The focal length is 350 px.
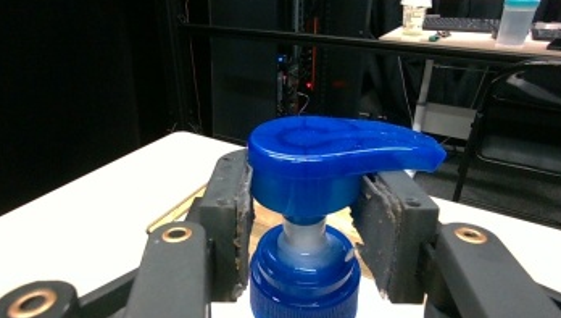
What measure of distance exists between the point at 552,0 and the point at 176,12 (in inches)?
64.11

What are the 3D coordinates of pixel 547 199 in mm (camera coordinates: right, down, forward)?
(1253, 189, 1663)

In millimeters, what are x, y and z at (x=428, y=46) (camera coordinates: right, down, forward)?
(437, -336, 1044)

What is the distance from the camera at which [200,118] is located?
5.695ft

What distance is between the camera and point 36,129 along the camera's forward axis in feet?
3.95

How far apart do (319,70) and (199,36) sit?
84.3cm

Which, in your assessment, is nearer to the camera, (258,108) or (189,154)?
(189,154)

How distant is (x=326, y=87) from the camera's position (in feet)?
7.03

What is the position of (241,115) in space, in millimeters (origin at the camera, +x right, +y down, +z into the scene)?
(-208, -228, 1829)

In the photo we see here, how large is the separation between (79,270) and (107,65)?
1.20 meters

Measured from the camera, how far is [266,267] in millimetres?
96

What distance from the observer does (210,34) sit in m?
1.40

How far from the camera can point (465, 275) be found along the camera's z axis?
59mm

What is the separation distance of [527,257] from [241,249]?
48.3cm

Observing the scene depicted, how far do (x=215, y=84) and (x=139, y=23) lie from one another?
42.9 centimetres

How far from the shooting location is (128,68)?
4.938 ft

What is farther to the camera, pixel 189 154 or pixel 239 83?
pixel 239 83

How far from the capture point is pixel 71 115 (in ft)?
4.31

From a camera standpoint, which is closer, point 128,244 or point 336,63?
point 128,244

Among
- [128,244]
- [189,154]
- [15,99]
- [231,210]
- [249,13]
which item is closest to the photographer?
[231,210]

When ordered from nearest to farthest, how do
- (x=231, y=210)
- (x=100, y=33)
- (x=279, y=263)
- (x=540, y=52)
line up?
(x=231, y=210) → (x=279, y=263) → (x=540, y=52) → (x=100, y=33)

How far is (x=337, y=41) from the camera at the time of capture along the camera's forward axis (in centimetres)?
113.6

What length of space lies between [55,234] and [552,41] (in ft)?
4.50
